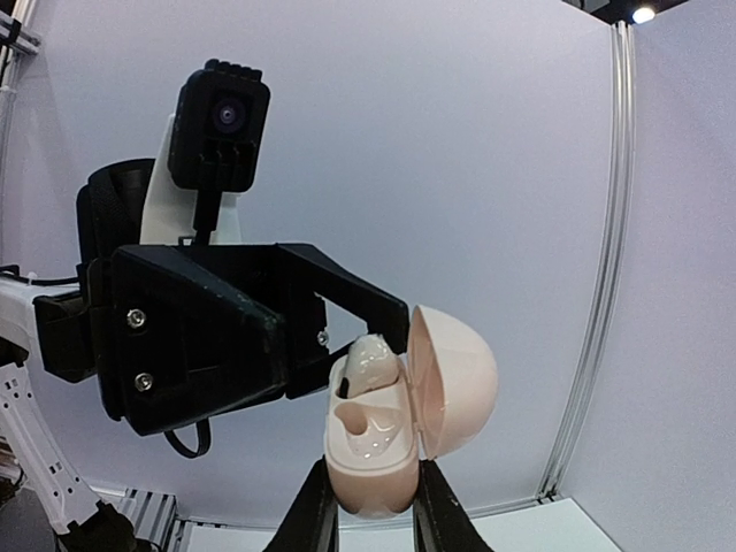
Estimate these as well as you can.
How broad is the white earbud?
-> 13 mm
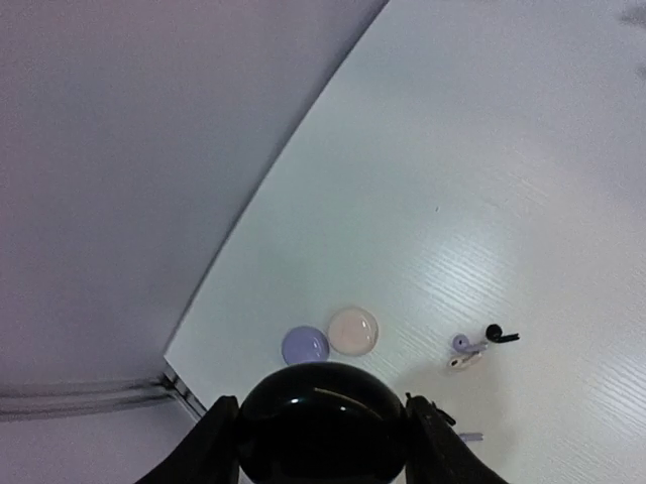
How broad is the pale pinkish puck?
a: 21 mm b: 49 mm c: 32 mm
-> b
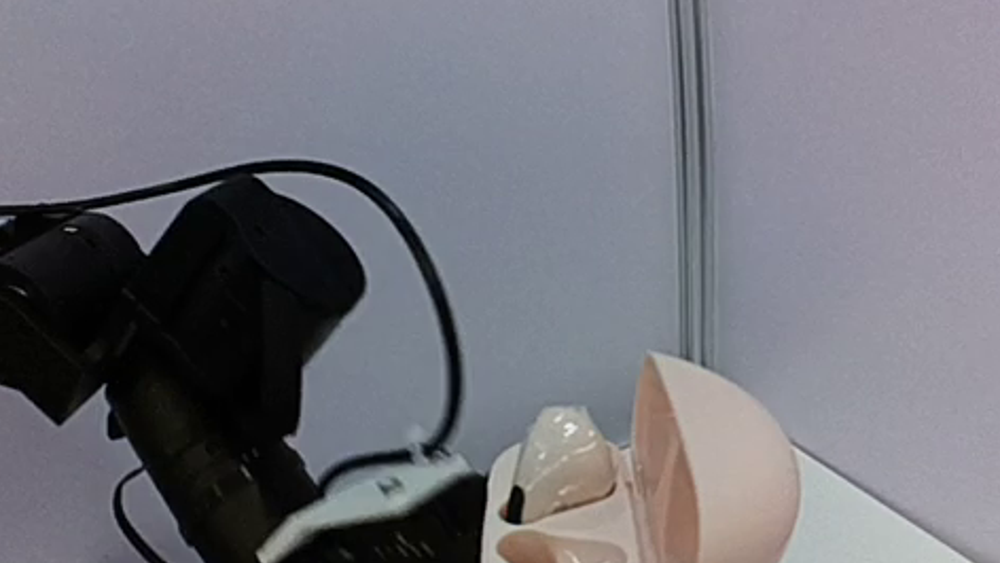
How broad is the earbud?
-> 13 mm
